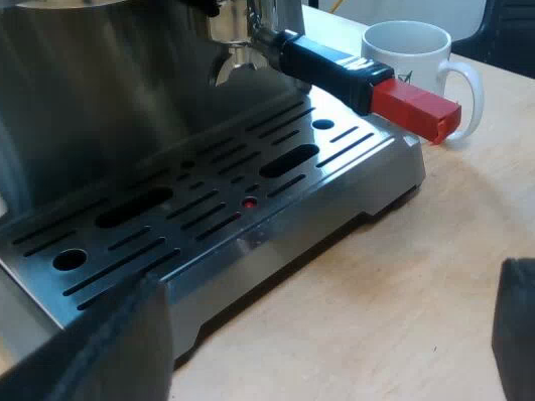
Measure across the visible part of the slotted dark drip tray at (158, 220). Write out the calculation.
Actual size ≈ 27.6 cm
Opposite edges: (25, 288), (369, 123)
Size in pixels = √((369 - 25)² + (288 - 123)²) = 382 px
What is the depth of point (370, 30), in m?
0.571
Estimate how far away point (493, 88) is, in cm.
67.6
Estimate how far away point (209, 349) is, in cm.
38.2
